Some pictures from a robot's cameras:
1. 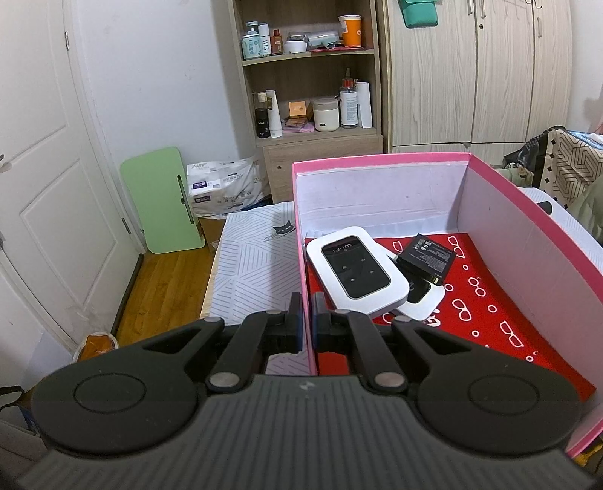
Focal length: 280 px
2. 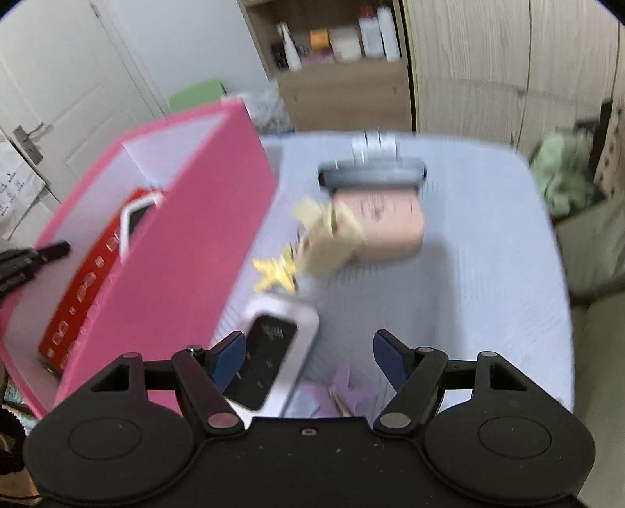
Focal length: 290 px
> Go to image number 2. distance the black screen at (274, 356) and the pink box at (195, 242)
92 mm
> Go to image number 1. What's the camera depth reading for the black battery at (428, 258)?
244 mm
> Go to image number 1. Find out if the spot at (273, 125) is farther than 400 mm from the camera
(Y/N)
Y
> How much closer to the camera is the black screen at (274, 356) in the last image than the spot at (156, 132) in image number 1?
971 mm
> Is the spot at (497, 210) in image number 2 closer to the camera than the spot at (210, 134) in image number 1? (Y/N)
Y
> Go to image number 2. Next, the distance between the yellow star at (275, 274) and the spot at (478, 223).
178 mm
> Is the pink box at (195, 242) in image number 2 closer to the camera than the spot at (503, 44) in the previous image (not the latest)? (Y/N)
Y
